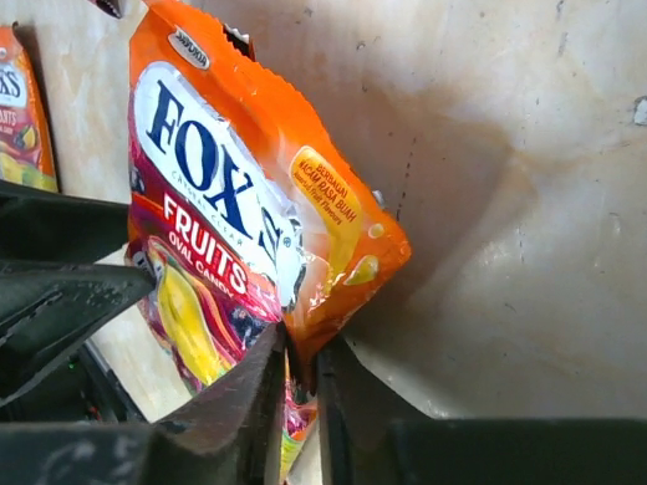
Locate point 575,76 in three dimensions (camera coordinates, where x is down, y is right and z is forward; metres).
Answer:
(-0.029, 0.043, 0.085)

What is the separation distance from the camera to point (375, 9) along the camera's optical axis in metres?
0.115

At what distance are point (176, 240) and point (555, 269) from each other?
0.399 ft

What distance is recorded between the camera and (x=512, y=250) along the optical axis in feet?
0.331

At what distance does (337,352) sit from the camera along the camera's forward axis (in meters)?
0.112

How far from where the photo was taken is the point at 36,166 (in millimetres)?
380

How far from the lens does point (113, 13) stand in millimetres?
230

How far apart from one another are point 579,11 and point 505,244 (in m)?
0.043

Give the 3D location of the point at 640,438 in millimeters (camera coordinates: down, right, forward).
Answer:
(14, 22, 33)

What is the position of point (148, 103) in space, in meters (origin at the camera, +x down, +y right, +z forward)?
(-0.044, -0.056, 0.156)

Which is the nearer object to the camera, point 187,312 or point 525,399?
point 525,399

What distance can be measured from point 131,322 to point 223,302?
0.200 metres

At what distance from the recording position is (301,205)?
11.2cm

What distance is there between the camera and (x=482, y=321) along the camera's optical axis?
4.34 inches

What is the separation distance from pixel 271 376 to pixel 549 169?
6.8 centimetres

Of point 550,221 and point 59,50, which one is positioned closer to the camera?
point 550,221

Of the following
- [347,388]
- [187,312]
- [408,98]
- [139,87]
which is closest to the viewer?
[347,388]

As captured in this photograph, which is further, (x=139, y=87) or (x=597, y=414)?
(x=139, y=87)

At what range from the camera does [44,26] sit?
0.332m

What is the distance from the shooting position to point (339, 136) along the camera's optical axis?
133 millimetres

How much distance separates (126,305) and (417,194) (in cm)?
14.3

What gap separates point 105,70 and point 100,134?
44 millimetres

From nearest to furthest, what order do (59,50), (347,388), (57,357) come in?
(347,388) < (57,357) < (59,50)
